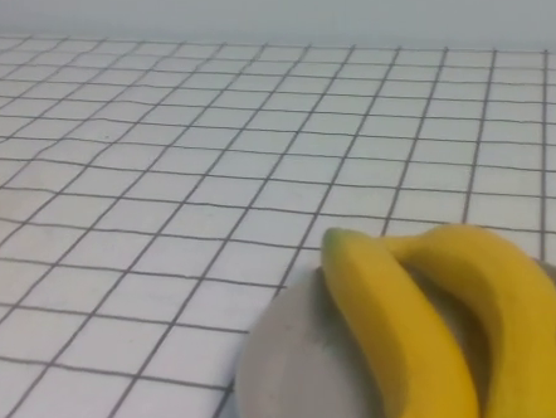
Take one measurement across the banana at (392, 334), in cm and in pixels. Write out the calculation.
True size: about 3.9 cm
Endpoints: (362, 347), (439, 316)
Size in pixels = sqrt((439 - 362)^2 + (347 - 316)^2) = 83 px
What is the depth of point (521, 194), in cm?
52.0
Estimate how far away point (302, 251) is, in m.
0.471
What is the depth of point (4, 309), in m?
0.434
